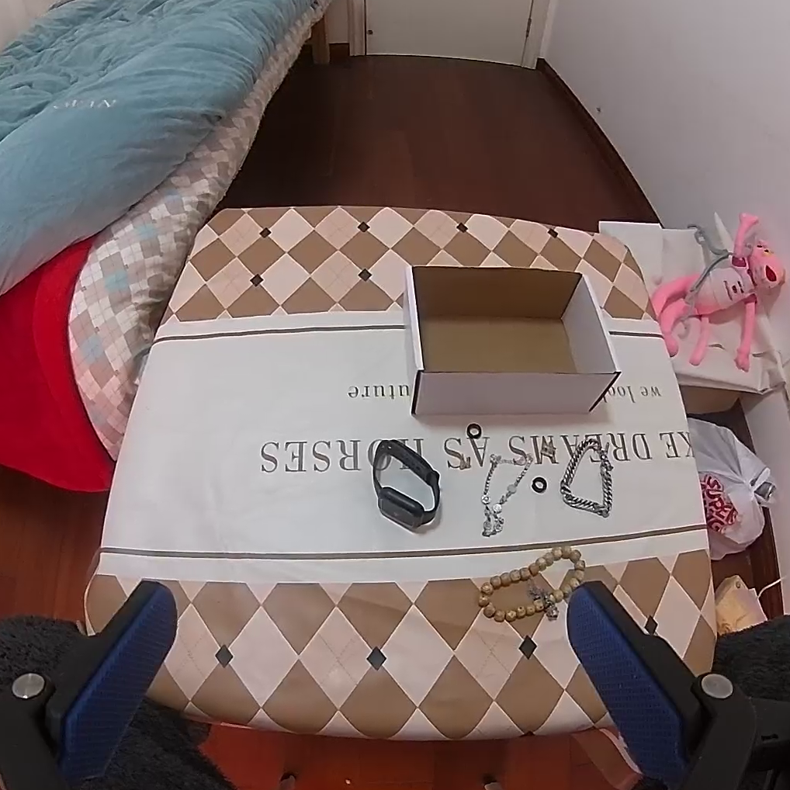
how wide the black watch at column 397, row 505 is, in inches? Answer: Approximately 2.1 inches.
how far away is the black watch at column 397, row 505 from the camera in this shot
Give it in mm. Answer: Approximately 366 millimetres.
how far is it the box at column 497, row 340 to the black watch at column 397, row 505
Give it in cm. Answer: Approximately 21.1 centimetres.
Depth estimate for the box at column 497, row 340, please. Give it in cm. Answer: Approximately 46.3 centimetres.
